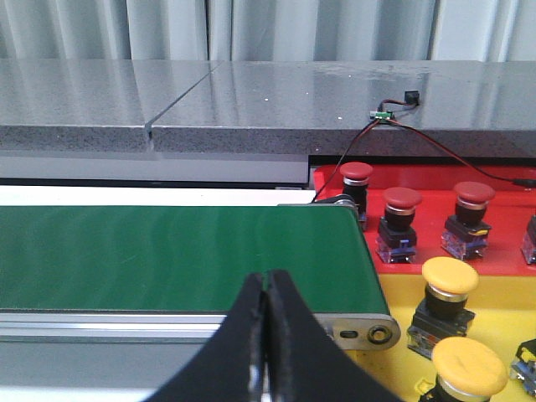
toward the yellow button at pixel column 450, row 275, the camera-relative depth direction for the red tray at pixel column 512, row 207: closer
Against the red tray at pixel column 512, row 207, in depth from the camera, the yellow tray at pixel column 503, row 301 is closer.
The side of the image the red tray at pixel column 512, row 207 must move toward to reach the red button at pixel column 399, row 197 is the left.
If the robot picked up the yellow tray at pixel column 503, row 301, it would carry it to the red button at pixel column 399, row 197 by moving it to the left in the frame.
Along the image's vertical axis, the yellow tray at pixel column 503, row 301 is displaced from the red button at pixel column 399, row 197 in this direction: down.
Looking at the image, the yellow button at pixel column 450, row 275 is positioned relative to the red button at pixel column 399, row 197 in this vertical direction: down.
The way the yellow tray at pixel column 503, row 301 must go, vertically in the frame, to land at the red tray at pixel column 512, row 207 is up.
